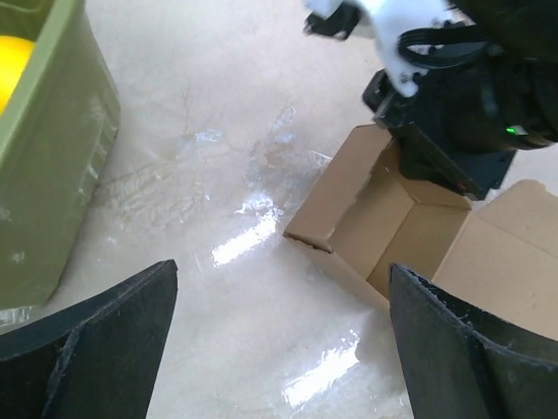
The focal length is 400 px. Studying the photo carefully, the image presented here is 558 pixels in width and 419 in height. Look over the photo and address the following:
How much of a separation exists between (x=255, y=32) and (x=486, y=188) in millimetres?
277

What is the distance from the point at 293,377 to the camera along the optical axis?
0.33 m

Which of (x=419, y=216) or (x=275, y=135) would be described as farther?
(x=275, y=135)

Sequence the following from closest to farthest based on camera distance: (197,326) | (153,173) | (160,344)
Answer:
(160,344)
(197,326)
(153,173)

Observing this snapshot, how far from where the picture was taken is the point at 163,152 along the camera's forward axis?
0.36 m

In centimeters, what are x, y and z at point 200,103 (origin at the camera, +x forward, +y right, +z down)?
(37.3, -7.3, -9.9)

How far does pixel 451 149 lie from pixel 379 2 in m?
0.09

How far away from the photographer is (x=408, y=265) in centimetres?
32.9

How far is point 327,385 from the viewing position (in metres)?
0.33

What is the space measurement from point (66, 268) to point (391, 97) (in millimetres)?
283

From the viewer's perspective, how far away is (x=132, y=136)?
1.179 ft

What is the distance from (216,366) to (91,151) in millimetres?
191

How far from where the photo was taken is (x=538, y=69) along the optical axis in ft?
0.51

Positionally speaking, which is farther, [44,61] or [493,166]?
[493,166]

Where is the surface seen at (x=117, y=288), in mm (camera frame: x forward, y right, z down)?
(114, -45, 22)

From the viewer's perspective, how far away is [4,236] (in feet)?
0.67

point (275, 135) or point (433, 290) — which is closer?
point (433, 290)

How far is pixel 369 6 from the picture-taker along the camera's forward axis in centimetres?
17.8

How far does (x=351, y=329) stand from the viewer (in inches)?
13.47

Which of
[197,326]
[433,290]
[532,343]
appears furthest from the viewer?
[197,326]

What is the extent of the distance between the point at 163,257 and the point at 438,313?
0.925 feet

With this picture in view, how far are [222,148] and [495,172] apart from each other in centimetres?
22.9

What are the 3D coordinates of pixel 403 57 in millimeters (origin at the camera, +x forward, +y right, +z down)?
(195, 63, -77)
